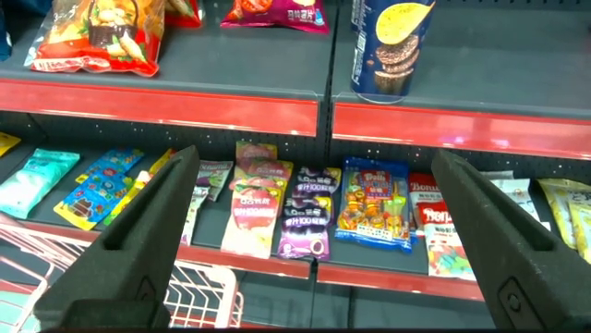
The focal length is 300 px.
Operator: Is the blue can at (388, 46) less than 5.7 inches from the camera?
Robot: no
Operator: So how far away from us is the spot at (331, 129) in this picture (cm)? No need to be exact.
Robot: It's about 35 centimeters away.
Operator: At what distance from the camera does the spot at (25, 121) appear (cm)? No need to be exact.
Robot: Maybe 92 centimeters.
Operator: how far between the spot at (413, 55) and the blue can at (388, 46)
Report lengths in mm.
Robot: It's about 30 millimeters.
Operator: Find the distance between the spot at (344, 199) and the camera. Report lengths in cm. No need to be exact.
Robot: Approximately 69 centimeters.
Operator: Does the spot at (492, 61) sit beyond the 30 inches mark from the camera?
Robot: no
